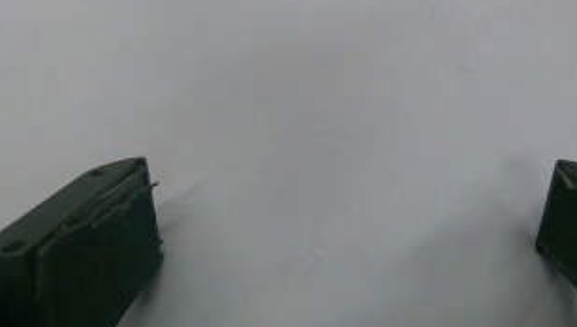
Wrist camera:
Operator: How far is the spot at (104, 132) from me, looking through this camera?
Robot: About 10.4 cm.
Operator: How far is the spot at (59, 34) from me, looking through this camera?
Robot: About 13.3 cm.
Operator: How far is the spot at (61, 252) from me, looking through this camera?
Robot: About 6.4 cm.
